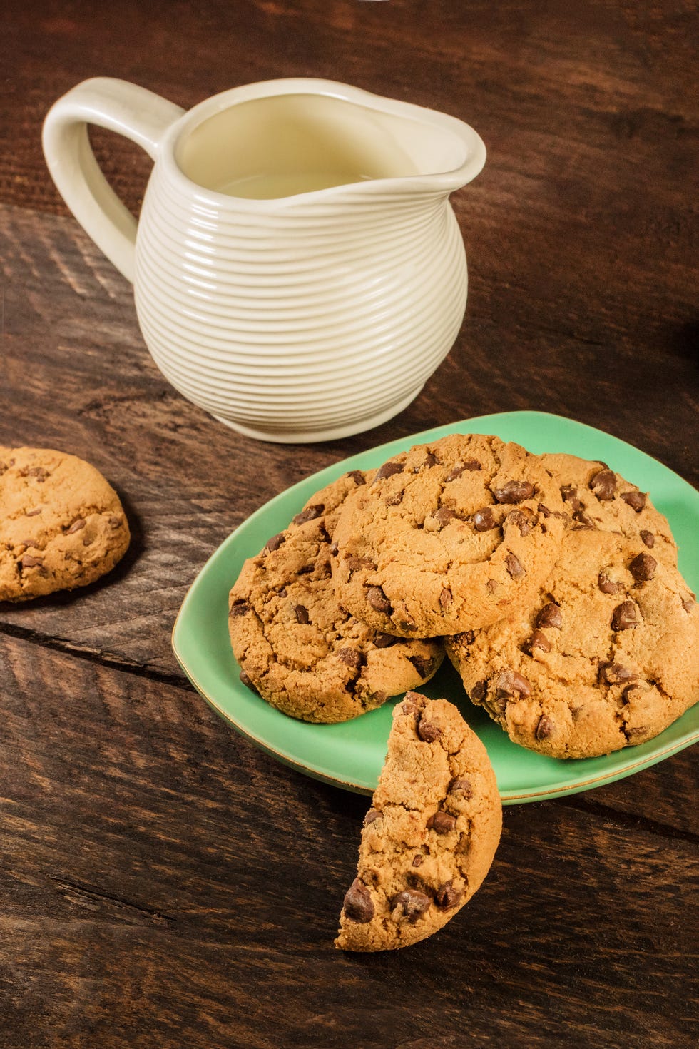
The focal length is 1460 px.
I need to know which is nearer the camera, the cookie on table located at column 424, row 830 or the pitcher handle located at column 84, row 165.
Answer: cookie on table
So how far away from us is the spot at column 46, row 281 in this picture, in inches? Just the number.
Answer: 21.1
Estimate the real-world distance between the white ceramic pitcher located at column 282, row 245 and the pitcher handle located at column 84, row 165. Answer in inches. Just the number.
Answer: 3.6
